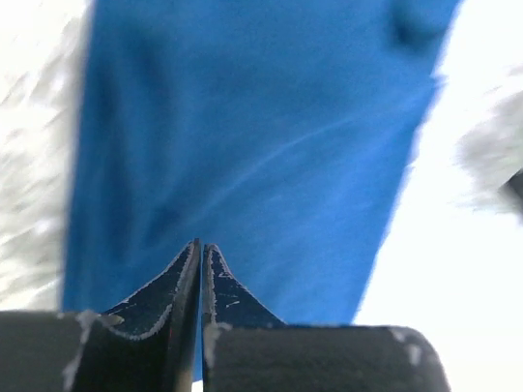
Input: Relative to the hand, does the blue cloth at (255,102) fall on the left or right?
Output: right
